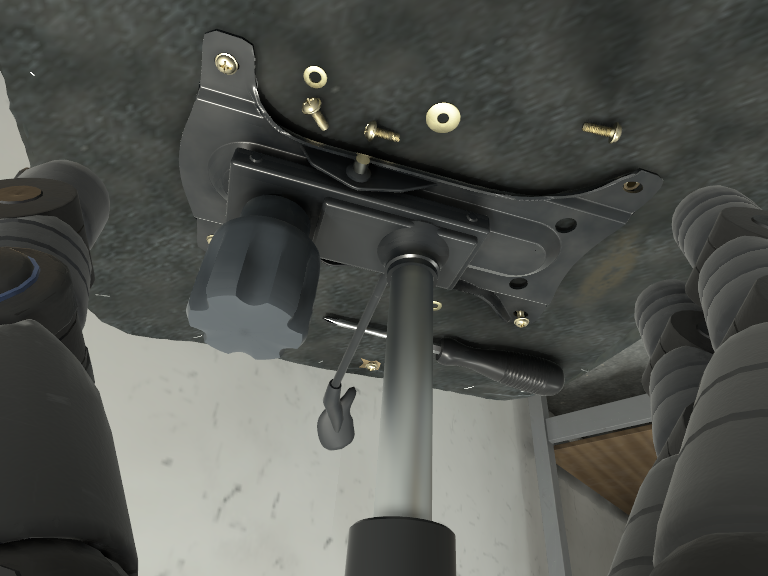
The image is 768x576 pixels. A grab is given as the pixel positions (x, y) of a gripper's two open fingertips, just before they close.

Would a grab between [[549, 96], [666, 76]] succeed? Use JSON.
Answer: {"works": false, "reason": "misses"}

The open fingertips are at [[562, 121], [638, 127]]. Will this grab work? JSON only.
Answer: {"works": true}

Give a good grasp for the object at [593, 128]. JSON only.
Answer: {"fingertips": [[543, 139], [660, 117]]}

